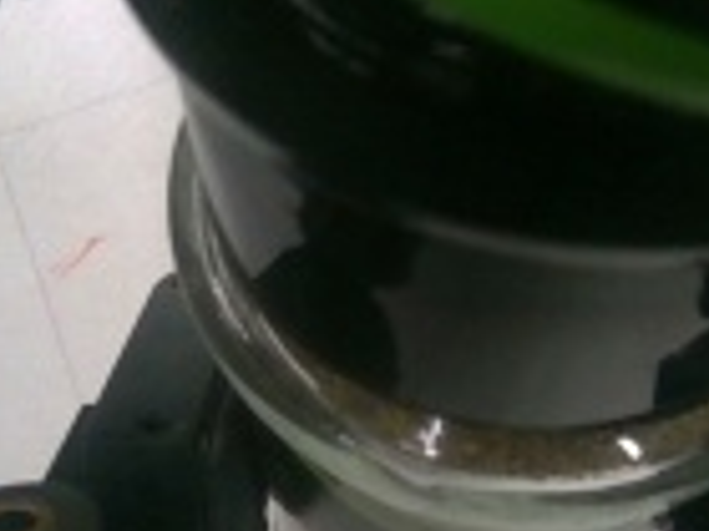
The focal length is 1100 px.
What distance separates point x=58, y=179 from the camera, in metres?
0.258 metres

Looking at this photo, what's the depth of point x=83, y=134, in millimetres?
264 millimetres

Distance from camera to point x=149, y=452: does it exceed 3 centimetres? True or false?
true

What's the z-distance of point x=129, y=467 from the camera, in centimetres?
7.1 centimetres

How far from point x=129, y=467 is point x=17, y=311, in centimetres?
18.0 centimetres

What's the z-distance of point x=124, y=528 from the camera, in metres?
0.072 metres

